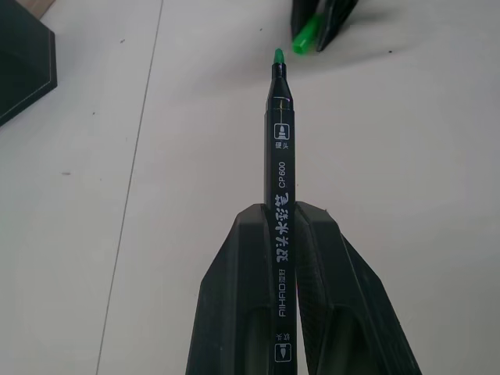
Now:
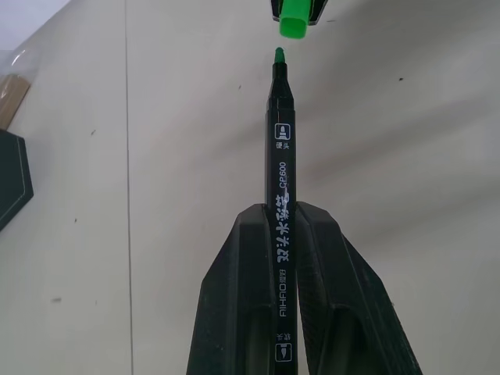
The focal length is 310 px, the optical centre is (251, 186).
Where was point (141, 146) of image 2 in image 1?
[166, 61]
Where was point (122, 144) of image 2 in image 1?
[149, 56]
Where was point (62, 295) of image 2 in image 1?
[70, 173]
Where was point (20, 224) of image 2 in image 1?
[40, 109]
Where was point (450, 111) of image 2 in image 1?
[426, 82]
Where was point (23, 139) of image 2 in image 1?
[53, 34]
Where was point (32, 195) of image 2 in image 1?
[55, 86]
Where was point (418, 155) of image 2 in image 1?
[390, 111]
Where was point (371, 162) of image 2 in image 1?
[353, 109]
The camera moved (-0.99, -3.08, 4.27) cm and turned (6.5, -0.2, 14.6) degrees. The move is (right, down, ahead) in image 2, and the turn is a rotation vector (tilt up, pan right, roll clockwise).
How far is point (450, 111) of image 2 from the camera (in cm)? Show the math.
Match in image 1: (426, 82)
Lens distortion: small
Corrected for the turn = (426, 82) rotated by (-6.5, 0.2, -14.6) degrees = (394, 80)
Parallax in x = 394 - 450 = -56 px
Pixels from centre = 394 - 251 = 143 px
Depth = (focal length × move right - pixels from centre × move ahead) / parallax = (310 × (-0.99) - 143 × 4.27) / (-56) = (-306.9 - 610.61) / (-56) = -917.51 / (-56) = 16.4 cm
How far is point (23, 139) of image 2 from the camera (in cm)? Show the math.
Match in image 1: (53, 34)
Lens distortion: too large to triangulate
Depth ≈ 45.5 cm
